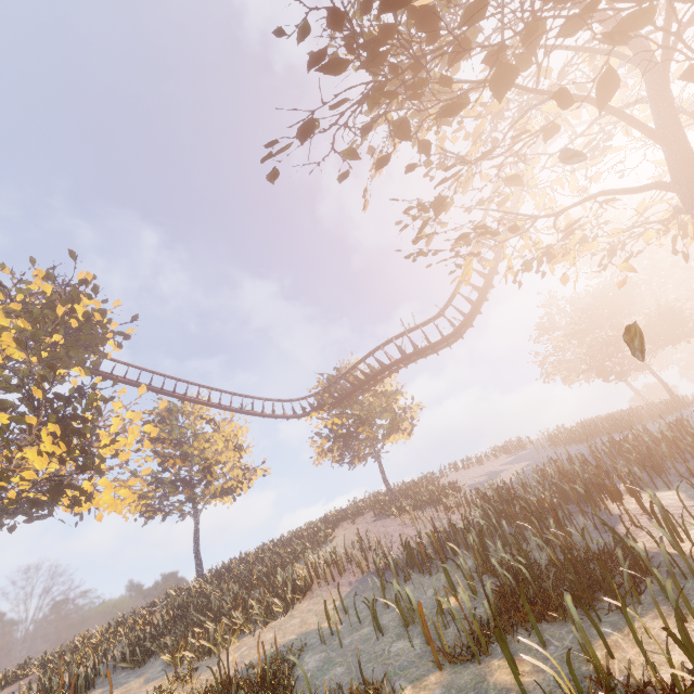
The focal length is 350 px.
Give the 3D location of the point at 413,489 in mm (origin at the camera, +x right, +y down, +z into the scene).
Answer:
(5573, 11917, 29000)

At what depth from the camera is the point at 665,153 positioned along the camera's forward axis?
18.0 feet

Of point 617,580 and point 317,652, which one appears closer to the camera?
point 617,580

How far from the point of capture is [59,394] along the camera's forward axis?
12.4 metres

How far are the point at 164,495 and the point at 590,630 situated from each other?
88.8 feet

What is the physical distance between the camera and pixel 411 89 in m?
5.42

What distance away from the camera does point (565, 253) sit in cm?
853

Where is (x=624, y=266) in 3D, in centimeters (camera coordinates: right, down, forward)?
(668, -195, 837)

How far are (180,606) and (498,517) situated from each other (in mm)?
16914

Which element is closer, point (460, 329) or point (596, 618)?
point (596, 618)

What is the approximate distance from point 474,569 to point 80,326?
22.2 m

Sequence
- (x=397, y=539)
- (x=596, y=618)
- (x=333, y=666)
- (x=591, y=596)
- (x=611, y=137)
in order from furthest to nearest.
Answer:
(x=397, y=539)
(x=611, y=137)
(x=333, y=666)
(x=591, y=596)
(x=596, y=618)

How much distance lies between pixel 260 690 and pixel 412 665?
138 inches

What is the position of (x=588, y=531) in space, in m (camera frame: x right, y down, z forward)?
(5.80, 4.45, 8.34)

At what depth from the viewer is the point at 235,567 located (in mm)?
22000

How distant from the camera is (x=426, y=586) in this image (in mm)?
9898

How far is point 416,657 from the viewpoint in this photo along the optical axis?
256 inches

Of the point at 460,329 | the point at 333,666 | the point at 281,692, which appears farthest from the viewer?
the point at 460,329

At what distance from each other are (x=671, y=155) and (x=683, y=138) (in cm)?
26

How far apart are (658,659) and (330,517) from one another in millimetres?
25843

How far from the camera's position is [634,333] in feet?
11.0

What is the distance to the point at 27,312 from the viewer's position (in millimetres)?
17031

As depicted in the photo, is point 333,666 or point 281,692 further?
point 333,666
